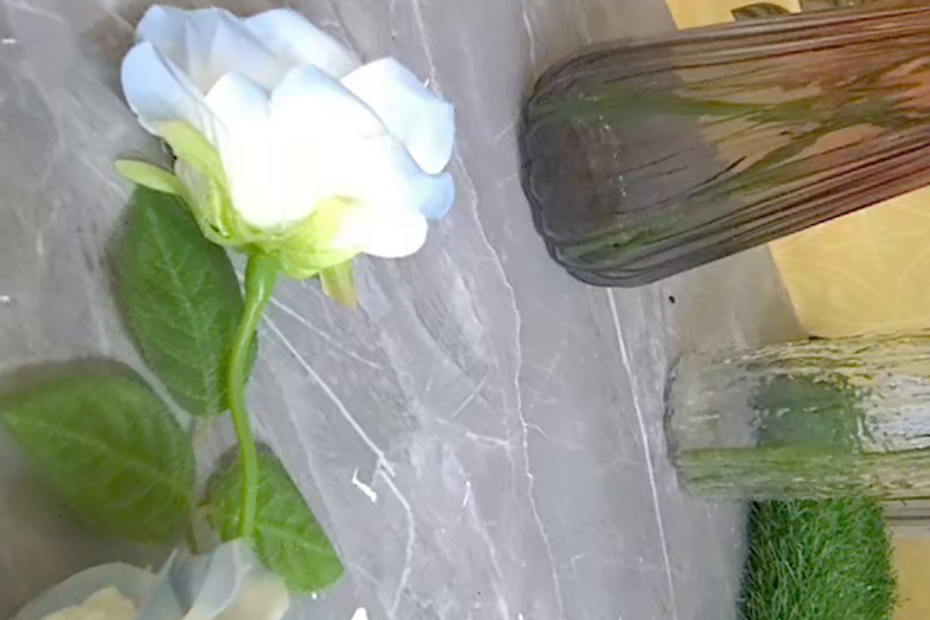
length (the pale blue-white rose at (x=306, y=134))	8.6 cm
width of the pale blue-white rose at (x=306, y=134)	5.4 cm
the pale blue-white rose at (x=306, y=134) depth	21.7 cm
